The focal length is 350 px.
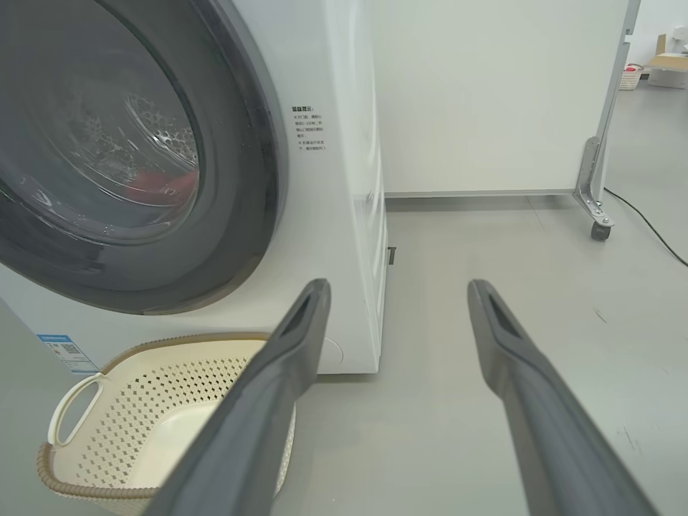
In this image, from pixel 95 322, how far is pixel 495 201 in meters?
1.011

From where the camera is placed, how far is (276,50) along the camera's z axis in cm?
31.5

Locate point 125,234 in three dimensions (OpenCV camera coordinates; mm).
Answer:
(-275, -30, 474)

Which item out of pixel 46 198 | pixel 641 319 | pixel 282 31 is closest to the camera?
pixel 282 31

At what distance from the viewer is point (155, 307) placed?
1.556ft

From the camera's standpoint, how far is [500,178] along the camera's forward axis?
94.6 cm

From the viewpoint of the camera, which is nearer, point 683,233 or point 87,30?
point 87,30

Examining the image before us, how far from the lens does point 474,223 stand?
0.962 meters

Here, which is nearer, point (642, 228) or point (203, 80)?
point (203, 80)

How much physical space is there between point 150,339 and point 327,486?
0.347m

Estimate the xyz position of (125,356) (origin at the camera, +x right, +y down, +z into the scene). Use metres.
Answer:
(-0.311, 0.141, 0.534)

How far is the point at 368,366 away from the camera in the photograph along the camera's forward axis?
0.569m

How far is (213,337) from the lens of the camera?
0.547 metres

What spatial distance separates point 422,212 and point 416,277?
31.1 cm

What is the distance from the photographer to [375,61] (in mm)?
817

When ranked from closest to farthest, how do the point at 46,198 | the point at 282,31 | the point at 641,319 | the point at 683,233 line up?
1. the point at 282,31
2. the point at 46,198
3. the point at 641,319
4. the point at 683,233

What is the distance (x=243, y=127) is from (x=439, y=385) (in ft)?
1.575

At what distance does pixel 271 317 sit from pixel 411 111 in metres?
0.636

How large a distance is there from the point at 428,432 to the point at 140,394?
0.434 m

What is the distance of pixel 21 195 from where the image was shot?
0.458m

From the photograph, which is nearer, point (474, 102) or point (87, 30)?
point (87, 30)

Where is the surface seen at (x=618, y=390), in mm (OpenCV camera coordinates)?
(436, 213, 511)

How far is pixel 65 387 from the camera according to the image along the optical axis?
0.684 metres
